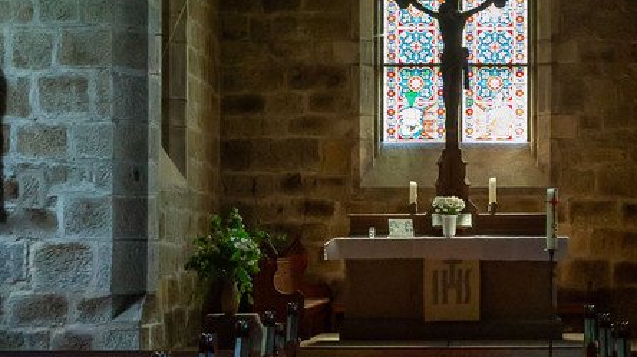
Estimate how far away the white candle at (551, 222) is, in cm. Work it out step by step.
Edges: (551, 187), (551, 256)
Actual size ≈ 34.0 cm
Size in pixels = 256 - 187 = 69 px
Focal length ≈ 1360 px
Distance = focal length · actual size / size in pixels = 1360 · 34.0 / 69 = 670.1 cm
